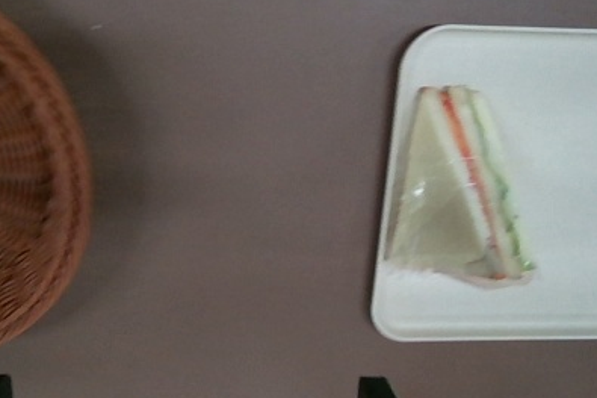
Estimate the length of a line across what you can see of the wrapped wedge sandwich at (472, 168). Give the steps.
Real size ≈ 13.9 cm
Edges: (458, 276), (482, 97)
Apparent size = √((482 − 458)² + (276 − 97)²) = 181 px
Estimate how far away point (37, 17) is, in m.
0.415
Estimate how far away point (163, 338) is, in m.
0.511
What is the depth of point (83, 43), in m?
0.422
